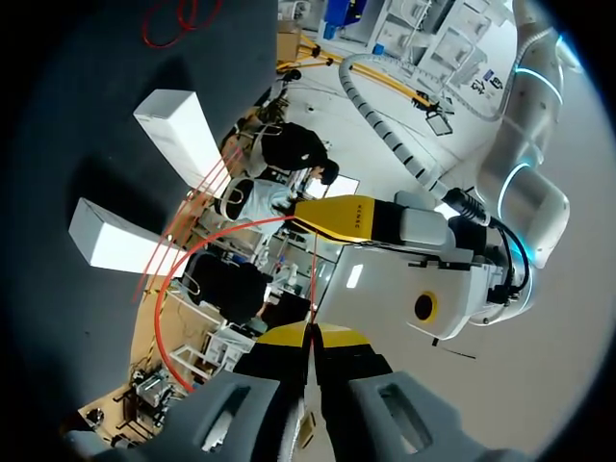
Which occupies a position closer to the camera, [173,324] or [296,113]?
[173,324]

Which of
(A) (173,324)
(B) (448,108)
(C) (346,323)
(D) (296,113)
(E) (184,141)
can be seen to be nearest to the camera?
(E) (184,141)

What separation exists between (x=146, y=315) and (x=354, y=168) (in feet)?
12.377

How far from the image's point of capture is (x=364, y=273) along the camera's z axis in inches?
170.93

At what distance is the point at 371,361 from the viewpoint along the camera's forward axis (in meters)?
0.062

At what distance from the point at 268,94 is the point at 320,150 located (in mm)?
713

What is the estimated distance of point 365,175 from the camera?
357.0 cm

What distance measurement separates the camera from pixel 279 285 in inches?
119.87

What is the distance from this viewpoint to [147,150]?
10.36 inches

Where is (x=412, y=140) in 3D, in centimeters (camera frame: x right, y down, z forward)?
(135.2, -129.4, 230.2)

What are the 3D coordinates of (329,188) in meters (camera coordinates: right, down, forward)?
(0.220, -0.621, 2.625)

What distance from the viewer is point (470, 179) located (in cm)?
191.3

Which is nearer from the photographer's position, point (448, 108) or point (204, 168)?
point (204, 168)

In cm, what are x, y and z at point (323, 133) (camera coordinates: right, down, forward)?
(17.2, -159.7, 289.7)

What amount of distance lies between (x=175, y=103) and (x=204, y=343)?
479.4 cm

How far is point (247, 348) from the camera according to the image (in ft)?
12.974

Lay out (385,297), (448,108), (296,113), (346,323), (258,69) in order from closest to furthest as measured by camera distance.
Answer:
(258,69), (448,108), (296,113), (385,297), (346,323)

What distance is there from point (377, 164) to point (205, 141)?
10.661 feet

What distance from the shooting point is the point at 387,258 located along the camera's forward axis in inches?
141.50

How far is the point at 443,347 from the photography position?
134.7 centimetres

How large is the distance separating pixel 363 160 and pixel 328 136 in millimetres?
712

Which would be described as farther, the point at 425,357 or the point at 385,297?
the point at 385,297

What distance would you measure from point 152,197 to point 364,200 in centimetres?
44.1
